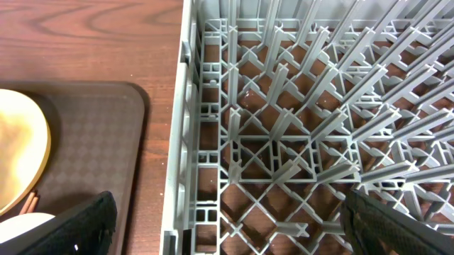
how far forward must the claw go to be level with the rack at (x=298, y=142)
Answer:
18.9 cm
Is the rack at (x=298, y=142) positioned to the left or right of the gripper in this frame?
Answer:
Right
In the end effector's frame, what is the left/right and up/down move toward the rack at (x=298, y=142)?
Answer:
Right by 9.3 cm, down by 7.0 cm
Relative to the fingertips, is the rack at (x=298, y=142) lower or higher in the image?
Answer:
Higher
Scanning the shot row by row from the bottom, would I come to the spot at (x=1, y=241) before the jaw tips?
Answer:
Yes
